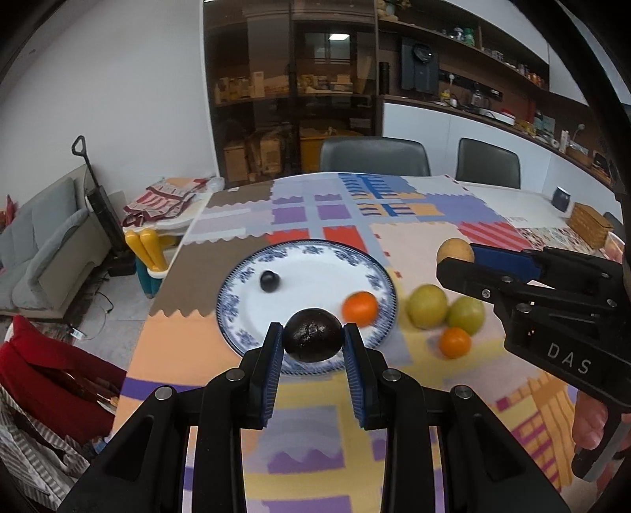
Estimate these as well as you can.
Operator: which one is more distant the surface at [338, 112] or the surface at [297, 396]
Robot: the surface at [338, 112]
Operator: How much deeper does the surface at [129, 338] sit in the image than the surface at [350, 211]?
Robot: 59.0 centimeters
Operator: Which one is farther, camera-wise: the surface at [424, 109] or the surface at [229, 131]?
Robot: the surface at [229, 131]
Operator: How far does the camera sit from the surface at [173, 186]?
Robot: 124.8 centimeters
Operator: What's the 3D distance the surface at [424, 109] to the surface at [129, 338]?
Robot: 200.8 centimeters
